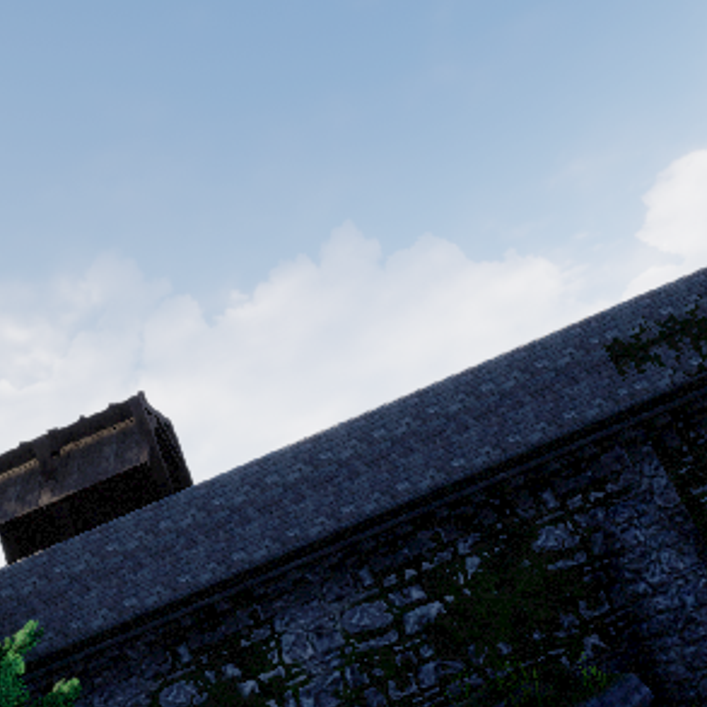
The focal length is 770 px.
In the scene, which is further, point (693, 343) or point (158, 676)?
point (693, 343)

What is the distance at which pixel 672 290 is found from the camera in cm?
2050

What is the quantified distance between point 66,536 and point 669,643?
50.2ft

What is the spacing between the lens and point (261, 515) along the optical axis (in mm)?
19381

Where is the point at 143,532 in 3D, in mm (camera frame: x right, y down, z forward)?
(-5478, 4715, 19458)

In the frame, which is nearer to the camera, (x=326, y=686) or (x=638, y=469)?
(x=326, y=686)

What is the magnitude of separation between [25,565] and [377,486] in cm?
944

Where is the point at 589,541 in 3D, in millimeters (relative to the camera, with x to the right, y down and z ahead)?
(5765, 4729, 19085)

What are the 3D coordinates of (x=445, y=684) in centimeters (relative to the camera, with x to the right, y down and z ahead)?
(217, 804, 1825)

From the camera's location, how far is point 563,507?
19.4 metres

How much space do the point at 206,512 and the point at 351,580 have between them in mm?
4089

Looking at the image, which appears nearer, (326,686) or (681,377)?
(326,686)

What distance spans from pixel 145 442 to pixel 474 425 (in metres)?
8.92

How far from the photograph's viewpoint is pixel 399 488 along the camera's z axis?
63.5ft

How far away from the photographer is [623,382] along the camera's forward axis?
65.0ft

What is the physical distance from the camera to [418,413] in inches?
785

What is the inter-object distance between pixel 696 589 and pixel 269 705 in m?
10.3

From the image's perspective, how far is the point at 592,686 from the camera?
14159 mm

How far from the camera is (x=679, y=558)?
1802 centimetres

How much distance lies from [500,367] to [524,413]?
1341mm

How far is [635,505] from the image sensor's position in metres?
19.0
